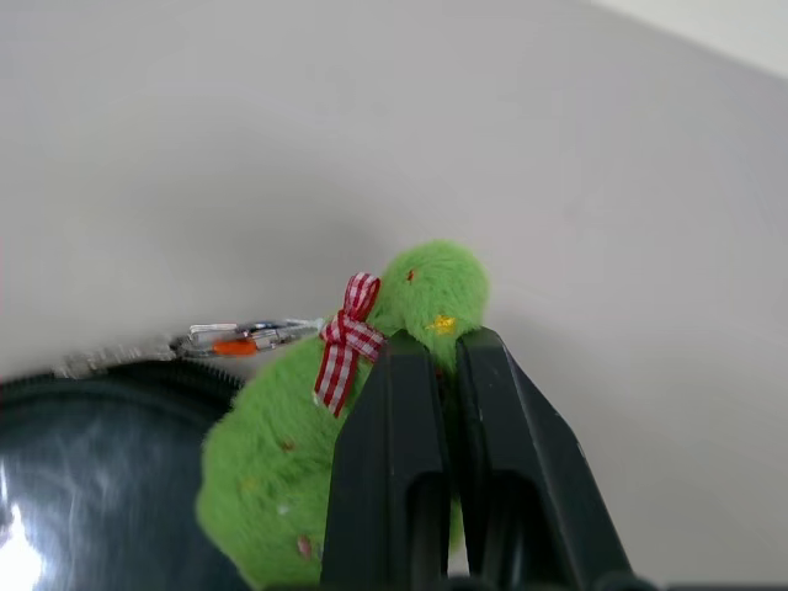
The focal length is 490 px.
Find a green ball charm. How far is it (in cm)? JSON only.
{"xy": [308, 456], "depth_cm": 9.3}
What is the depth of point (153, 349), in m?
0.16
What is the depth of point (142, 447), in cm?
14.5
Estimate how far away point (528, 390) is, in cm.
7.4
